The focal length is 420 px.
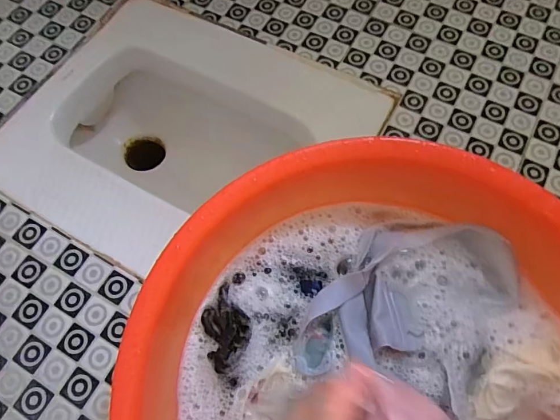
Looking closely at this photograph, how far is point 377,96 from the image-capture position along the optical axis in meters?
0.62

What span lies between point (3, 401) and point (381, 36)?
0.71 meters

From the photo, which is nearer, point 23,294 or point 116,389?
point 116,389

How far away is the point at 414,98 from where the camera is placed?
61.6 cm

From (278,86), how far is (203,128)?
0.20 m

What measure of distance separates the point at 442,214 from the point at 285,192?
0.18 m

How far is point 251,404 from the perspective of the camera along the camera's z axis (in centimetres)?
40.2

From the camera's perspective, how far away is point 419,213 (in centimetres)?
48.3

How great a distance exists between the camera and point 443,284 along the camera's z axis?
1.484ft

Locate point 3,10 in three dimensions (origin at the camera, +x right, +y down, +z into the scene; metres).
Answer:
(-0.481, -0.348, 0.707)

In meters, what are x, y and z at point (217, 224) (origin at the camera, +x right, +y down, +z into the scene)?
(-0.061, 0.014, 0.407)

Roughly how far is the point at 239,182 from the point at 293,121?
240 mm

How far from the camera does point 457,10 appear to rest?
683 millimetres

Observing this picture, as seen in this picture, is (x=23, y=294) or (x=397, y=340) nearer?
(x=397, y=340)

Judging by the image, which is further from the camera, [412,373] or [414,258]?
[414,258]

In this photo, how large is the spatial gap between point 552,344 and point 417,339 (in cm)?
13.1

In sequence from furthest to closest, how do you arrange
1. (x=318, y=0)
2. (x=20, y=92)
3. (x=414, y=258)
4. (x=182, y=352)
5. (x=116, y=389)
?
1. (x=318, y=0)
2. (x=20, y=92)
3. (x=414, y=258)
4. (x=182, y=352)
5. (x=116, y=389)

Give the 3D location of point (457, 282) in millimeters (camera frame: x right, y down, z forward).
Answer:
(190, 78, 454)

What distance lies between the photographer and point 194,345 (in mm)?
416

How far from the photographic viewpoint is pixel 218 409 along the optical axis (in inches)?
15.59

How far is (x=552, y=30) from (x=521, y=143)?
0.23 metres

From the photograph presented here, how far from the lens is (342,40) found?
667mm

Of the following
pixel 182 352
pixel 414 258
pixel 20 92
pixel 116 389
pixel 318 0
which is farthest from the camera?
pixel 318 0
